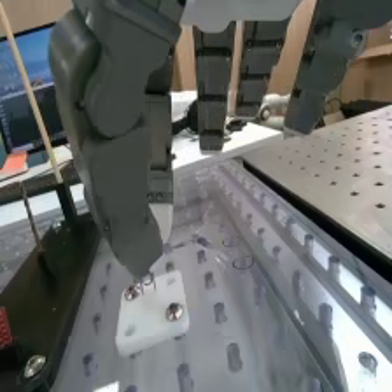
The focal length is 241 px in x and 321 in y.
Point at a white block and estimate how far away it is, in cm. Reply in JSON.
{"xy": [153, 331], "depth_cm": 12.7}
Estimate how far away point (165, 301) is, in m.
0.142
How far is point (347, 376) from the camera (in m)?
0.099
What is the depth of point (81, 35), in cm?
6.0
